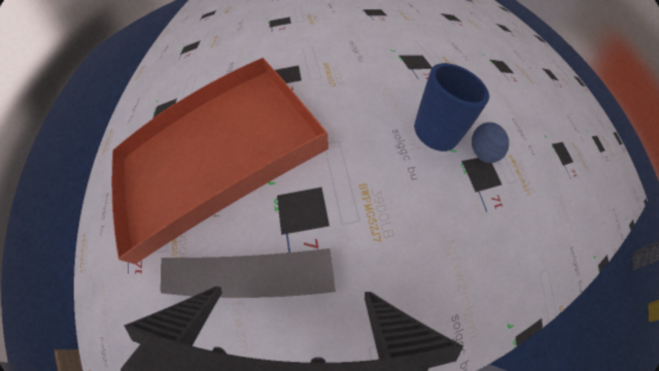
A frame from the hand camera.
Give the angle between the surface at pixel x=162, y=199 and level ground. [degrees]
0°
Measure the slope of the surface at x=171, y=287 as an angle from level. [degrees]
0°
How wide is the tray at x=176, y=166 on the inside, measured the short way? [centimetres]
16 cm
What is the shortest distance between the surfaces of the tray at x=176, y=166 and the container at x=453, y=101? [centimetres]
9 cm
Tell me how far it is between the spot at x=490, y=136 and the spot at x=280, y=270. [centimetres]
22 cm
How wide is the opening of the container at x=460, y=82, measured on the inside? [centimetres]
5 cm
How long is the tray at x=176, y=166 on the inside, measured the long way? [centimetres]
24 cm
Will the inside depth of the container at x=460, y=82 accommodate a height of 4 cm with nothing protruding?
Yes
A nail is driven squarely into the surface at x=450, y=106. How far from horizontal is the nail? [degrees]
0°
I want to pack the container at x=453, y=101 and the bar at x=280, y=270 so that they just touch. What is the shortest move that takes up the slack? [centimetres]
14 cm
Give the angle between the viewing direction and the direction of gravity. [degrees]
26°
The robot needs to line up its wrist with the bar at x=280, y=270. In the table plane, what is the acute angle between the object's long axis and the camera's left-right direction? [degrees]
7°
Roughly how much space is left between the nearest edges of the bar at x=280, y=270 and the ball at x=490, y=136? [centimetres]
17 cm
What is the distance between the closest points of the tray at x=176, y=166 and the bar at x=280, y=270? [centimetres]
2 cm
